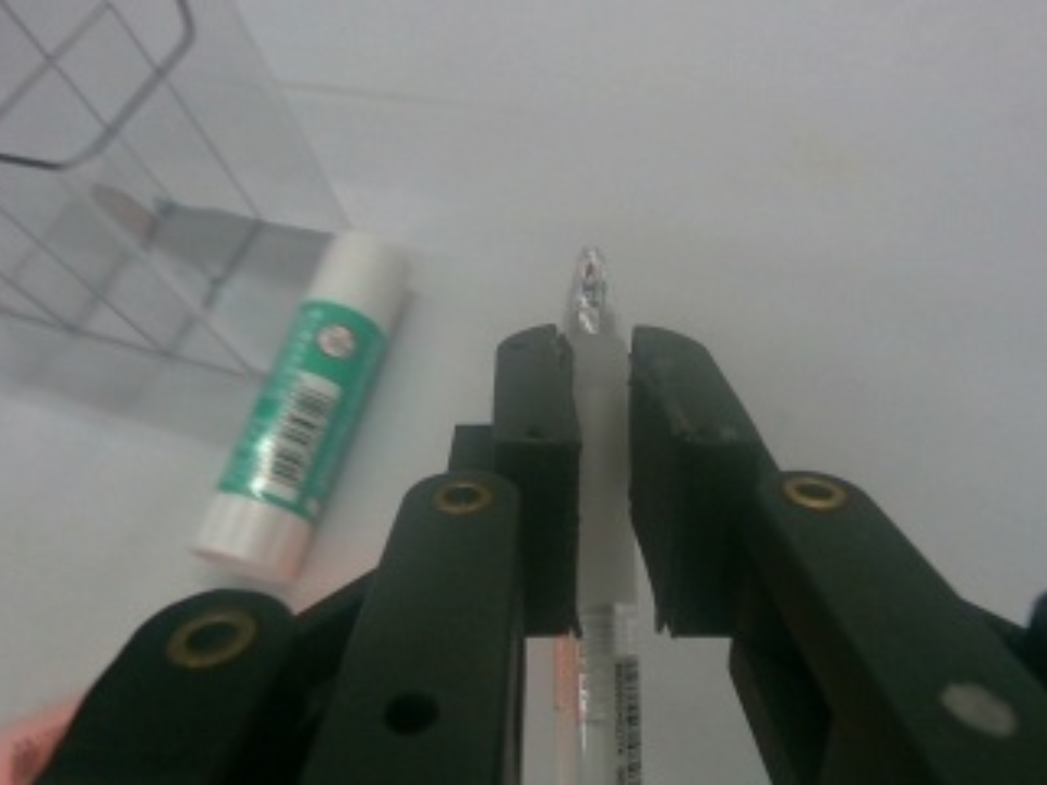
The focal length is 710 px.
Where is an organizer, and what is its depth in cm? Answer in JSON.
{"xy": [99, 181], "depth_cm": 14.3}
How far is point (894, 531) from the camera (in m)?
0.067
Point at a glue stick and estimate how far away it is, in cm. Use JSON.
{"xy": [302, 400], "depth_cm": 17.8}
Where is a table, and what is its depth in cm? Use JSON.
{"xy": [914, 246], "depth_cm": 20.6}
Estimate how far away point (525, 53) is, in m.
0.277
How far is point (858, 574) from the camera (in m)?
0.062
